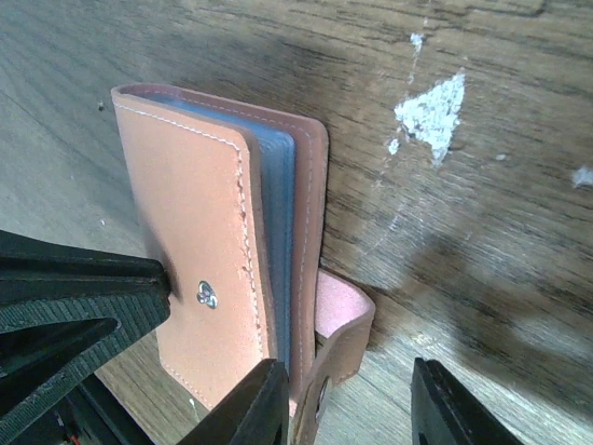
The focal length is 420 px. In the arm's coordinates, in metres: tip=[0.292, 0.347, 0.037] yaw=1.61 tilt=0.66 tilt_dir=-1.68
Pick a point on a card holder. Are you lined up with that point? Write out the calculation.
Card holder: at (229, 173)
Where the gripper would land, going straight down: (399, 340)
Gap right in the image ≈ -0.028 m
Gap up in the image ≈ 0.046 m
Image right, in the arm's axes = (cos(yaw), sin(yaw)) = (cos(1.61), sin(1.61)) = (-0.039, 0.999)
Image up, in the arm's axes = (-sin(yaw), cos(yaw)) = (-0.999, -0.039)
Move = gap right × image right + gap up × image up = -0.028 × (-0.039, 0.999) + 0.046 × (-0.999, -0.039) = (-0.045, -0.030) m
New position = tip + move = (0.292, 0.347) + (-0.045, -0.030) = (0.247, 0.317) m
Length of the move = √((-0.045)² + (-0.030)²) = 0.054 m
Lined up (within 0.02 m)? 0.054 ≥ 0.02, so no
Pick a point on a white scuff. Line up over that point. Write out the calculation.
White scuff: at (429, 119)
Where the gripper would land, going straight down: (399, 340)
Gap right in the image ≈ 0.006 m
Gap up in the image ≈ 0.057 m
Image right, in the arm's axes = (cos(yaw), sin(yaw)) = (cos(1.61), sin(1.61)) = (-0.039, 0.999)
Image up, in the arm's axes = (-sin(yaw), cos(yaw)) = (-0.999, -0.039)
Move = gap right × image right + gap up × image up = 0.006 × (-0.039, 0.999) + 0.057 × (-0.999, -0.039) = (-0.057, 0.004) m
New position = tip + move = (0.292, 0.347) + (-0.057, 0.004) = (0.235, 0.351) m
Length of the move = √((-0.057)² + 0.004²) = 0.057 m
Lined up to begin with (within 0.02 m)? 0.057 ≥ 0.02, so no
